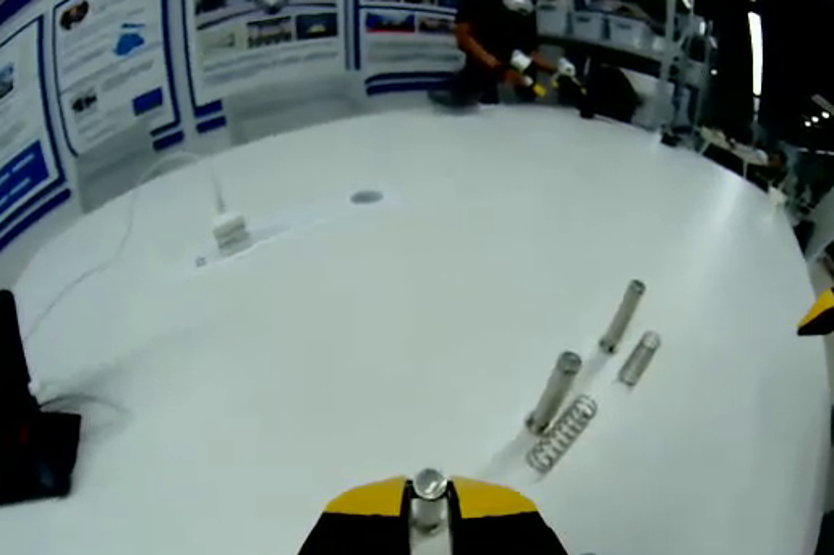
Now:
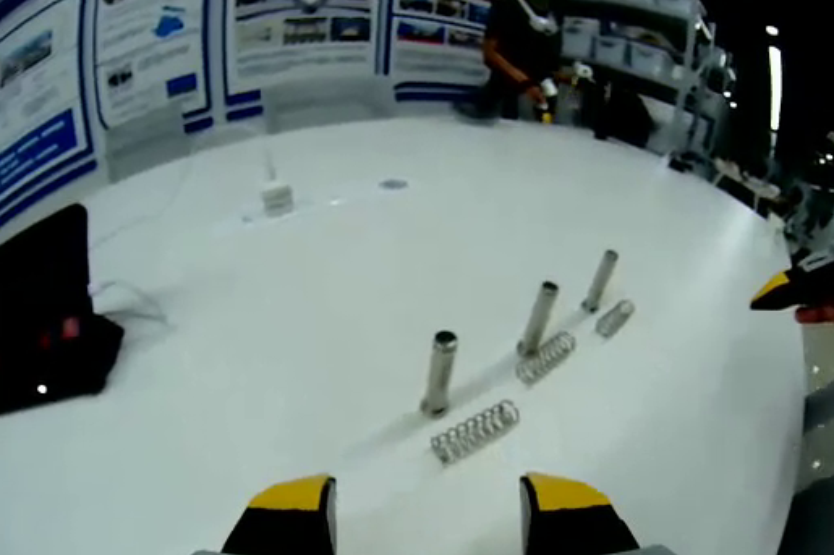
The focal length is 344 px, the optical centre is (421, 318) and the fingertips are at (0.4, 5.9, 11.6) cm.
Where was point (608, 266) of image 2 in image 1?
[632, 299]
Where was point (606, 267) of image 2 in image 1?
[630, 301]
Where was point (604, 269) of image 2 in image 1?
[629, 303]
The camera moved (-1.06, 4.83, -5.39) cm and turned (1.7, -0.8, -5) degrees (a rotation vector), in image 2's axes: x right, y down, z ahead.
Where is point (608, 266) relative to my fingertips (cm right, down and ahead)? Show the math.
Match in image 1: (632, 299)
Lens distortion: too large to triangulate
Depth by eye ≈ 24.6 cm
Right of the camera ≈ 15.0 cm
Down from the camera ≈ -4.3 cm
From the fingertips = (right, down, depth) - fingertips = (15.0, -4.3, 24.6) - (0.4, 5.9, 11.6) = (14.6, -10.2, 13.0) cm
If I closed now, would that point be between the fingertips? no
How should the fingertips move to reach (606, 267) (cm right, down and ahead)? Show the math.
Match in image 1: (630, 301)
Lens distortion: too large to triangulate
Depth by eye ≈ 24.7 cm
Right of the camera ≈ 14.9 cm
Down from the camera ≈ -4.1 cm
From the fingertips = (right, down, depth) - fingertips = (14.9, -4.1, 24.7) - (0.4, 5.9, 11.6) = (14.5, -10.0, 13.1) cm
If I closed now, would that point be between the fingertips? no
